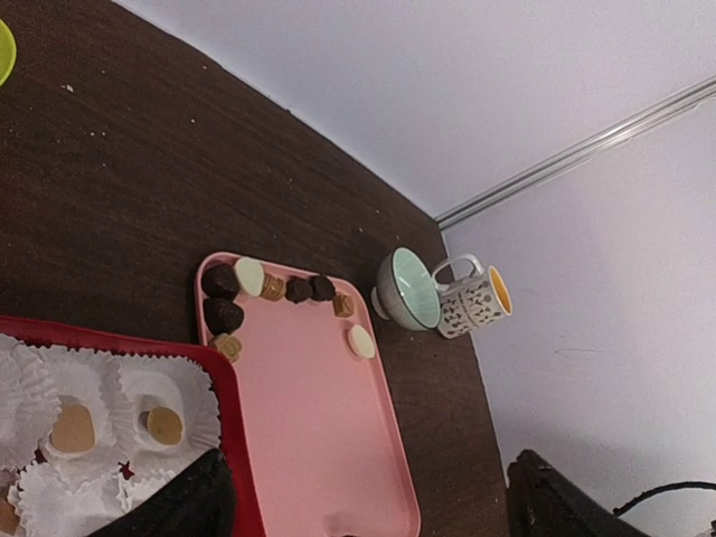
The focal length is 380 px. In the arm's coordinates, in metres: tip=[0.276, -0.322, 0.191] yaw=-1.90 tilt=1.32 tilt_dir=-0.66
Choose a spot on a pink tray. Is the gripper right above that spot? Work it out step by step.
Pink tray: at (327, 455)
Where the gripper would land: (149, 488)
Gap right in the image ≈ 0.159 m
Gap up in the image ≈ 0.070 m
Image right, in the arm's axes = (cos(yaw), sin(yaw)) = (cos(-1.90), sin(-1.90)) = (-0.323, -0.946)
Image up, in the arm's axes = (-sin(yaw), cos(yaw)) = (0.946, -0.323)
Move = gap right × image right + gap up × image up = 0.159 × (-0.323, -0.946) + 0.070 × (0.946, -0.323) = (0.015, -0.173) m
Target = tip + move = (0.276, -0.322) + (0.015, -0.173) = (0.291, -0.495) m
Length of the move = √(0.015² + (-0.173)²) = 0.174 m
Lined up (within 0.02 m)? 0.174 ≥ 0.02, so no
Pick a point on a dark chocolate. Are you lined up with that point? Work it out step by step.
Dark chocolate: at (222, 313)
Where the gripper would land: (149, 488)
Gap right in the image ≈ 0.017 m
Gap up in the image ≈ 0.138 m
Image right, in the arm's axes = (cos(yaw), sin(yaw)) = (cos(-1.90), sin(-1.90)) = (-0.323, -0.946)
Image up, in the arm's axes = (-sin(yaw), cos(yaw)) = (0.946, -0.323)
Move = gap right × image right + gap up × image up = 0.017 × (-0.323, -0.946) + 0.138 × (0.946, -0.323) = (0.125, -0.061) m
Target = tip + move = (0.276, -0.322) + (0.125, -0.061) = (0.401, -0.383) m
Length of the move = √(0.125² + (-0.061)²) = 0.139 m
Lined up (within 0.02 m)? 0.139 ≥ 0.02, so no
